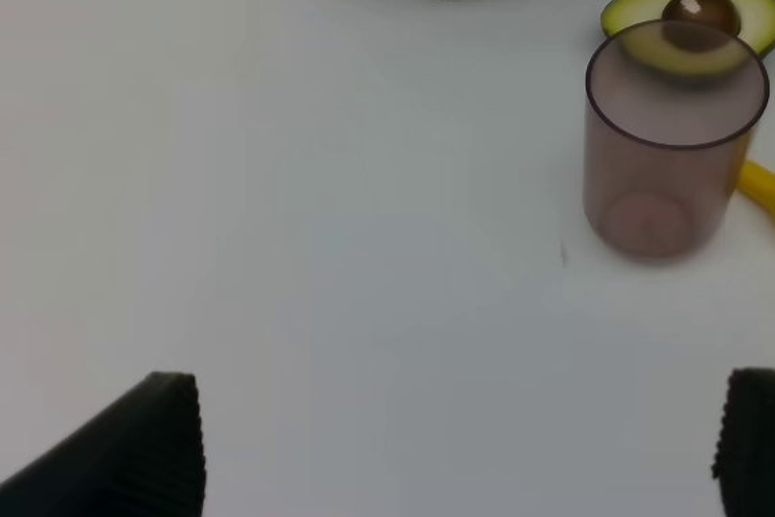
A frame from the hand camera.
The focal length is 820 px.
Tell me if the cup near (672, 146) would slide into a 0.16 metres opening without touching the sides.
yep
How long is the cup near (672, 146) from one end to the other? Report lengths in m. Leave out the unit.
0.104
